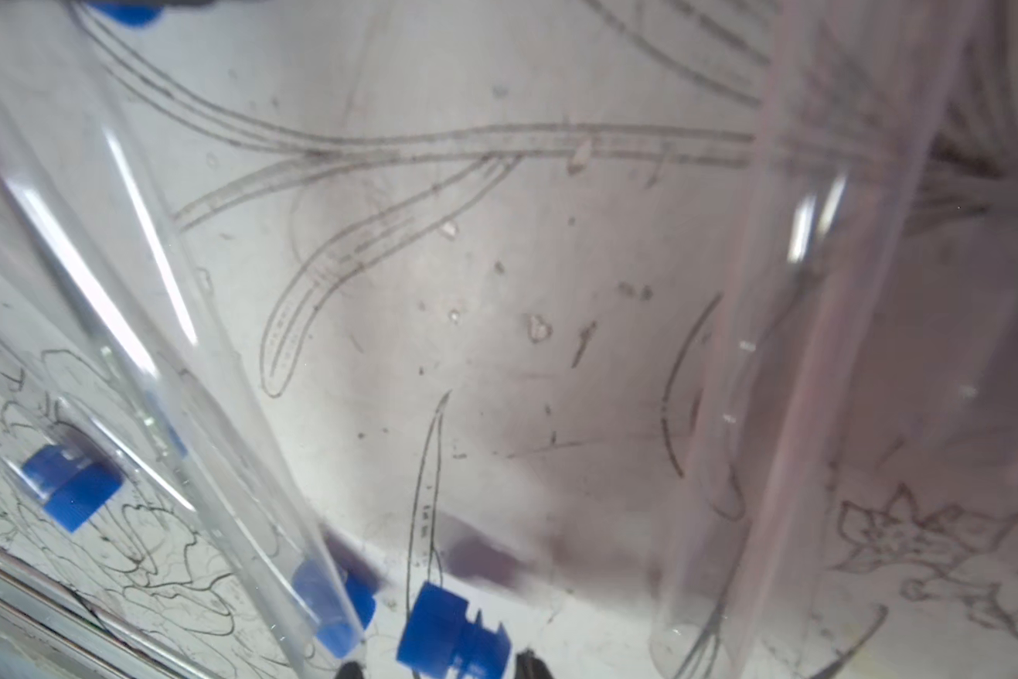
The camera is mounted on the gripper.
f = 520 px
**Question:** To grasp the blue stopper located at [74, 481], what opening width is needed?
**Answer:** 0.8 inches

